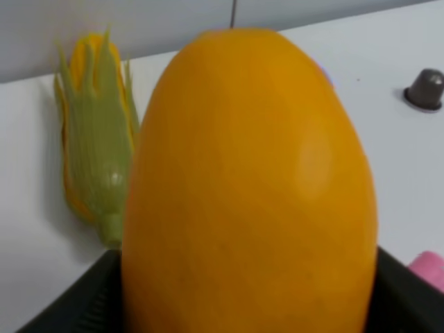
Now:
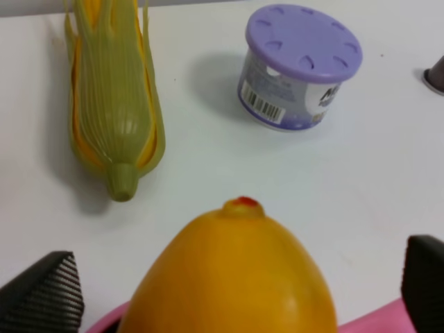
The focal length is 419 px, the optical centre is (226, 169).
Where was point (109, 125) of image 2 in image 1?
[96, 179]
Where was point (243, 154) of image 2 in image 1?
hidden
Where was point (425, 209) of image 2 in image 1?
[410, 225]
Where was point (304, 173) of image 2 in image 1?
hidden
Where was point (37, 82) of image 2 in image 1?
[33, 142]
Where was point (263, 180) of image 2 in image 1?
hidden
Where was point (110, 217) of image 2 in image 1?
hidden
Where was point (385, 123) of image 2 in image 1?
[367, 145]
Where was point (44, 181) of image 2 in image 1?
[42, 236]
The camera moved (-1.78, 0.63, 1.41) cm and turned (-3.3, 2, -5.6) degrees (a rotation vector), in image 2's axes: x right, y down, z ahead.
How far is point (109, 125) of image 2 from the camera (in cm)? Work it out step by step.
In image 1: (96, 179)
Lens distortion: small
Corrected for the turn = (96, 179) rotated by (3.3, -2, 5.6) degrees = (80, 141)
Shift in x = 80 - 109 = -29 px
Pixels from centre = 80 - 226 = -146 px
Depth = (focal length * move right - pixels from centre * move ahead) / shift = (419 * (-1.78) - (-146) * 1.41) / (-29) = (-745.82 - (-205.86)) / (-29) = -539.96 / (-29) = 18.6 cm
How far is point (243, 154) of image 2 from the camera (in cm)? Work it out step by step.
In image 1: hidden, so can't triangulate
Depth by eye ~ 24.8 cm
